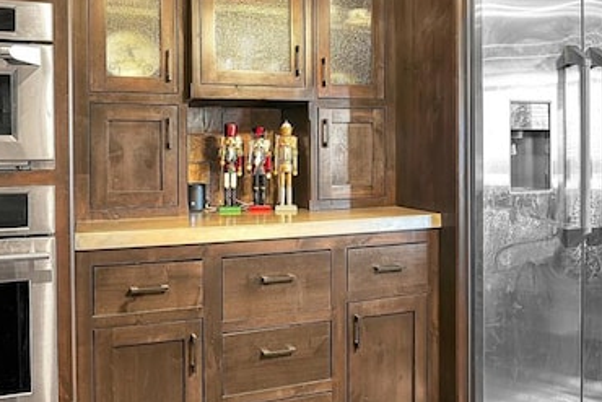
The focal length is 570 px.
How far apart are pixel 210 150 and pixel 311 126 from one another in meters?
0.47

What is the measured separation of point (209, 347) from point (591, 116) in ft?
5.99

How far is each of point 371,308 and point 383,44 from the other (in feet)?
3.91

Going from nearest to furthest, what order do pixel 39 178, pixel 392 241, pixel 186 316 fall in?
pixel 39 178, pixel 186 316, pixel 392 241

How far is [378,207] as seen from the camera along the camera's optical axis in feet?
8.83

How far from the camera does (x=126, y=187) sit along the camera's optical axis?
226 cm

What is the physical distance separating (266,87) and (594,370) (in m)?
1.84

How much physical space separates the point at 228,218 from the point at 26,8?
111 cm

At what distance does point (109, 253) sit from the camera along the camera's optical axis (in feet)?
6.07

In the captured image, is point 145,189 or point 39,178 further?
point 145,189

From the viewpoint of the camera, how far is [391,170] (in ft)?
8.98

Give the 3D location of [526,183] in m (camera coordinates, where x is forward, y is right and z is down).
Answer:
(2.52, 0.93, -0.08)

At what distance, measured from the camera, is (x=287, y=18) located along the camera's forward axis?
2.41 meters

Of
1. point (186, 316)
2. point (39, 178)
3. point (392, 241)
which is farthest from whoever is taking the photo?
point (392, 241)

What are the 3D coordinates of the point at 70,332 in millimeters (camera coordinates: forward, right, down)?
(1744, -713, 407)

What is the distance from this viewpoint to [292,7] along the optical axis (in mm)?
2403

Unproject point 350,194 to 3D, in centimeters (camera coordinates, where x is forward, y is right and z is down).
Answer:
(267, 22, -3)

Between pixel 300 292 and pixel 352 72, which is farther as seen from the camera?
pixel 352 72

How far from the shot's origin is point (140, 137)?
7.47 feet

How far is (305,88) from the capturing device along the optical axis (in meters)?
2.46

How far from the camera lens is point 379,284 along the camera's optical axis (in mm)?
2330

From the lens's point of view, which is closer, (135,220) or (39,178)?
(39,178)

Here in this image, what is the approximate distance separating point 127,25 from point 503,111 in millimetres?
1538
